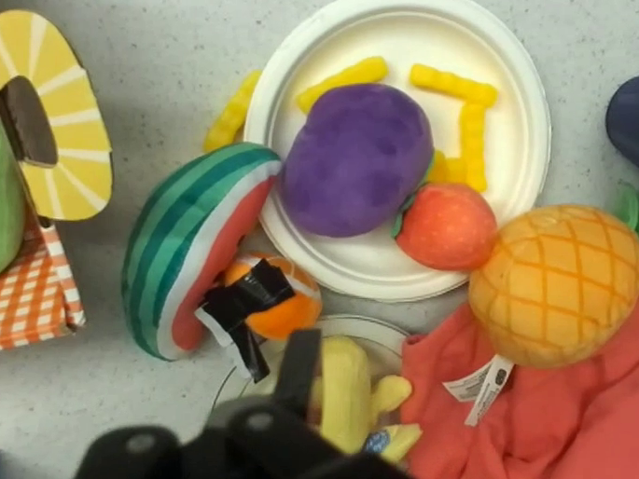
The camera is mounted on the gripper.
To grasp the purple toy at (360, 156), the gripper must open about 0.062m.
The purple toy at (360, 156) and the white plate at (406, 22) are 0.089m apart.
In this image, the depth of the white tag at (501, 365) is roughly 0.385m.
